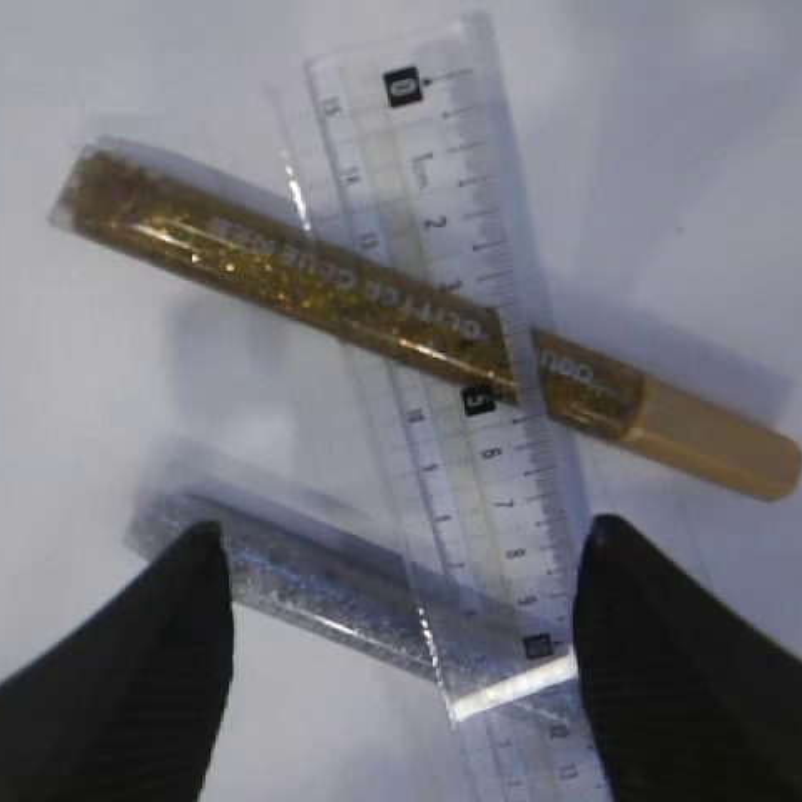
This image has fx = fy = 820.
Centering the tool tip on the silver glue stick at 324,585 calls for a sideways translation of 0.014 metres to the left.
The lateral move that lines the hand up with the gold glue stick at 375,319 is 0.004 metres to the left.
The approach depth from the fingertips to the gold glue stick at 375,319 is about 0.027 metres.
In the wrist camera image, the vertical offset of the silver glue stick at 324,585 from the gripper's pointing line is 0.028 metres down.
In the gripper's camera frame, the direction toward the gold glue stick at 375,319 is up.
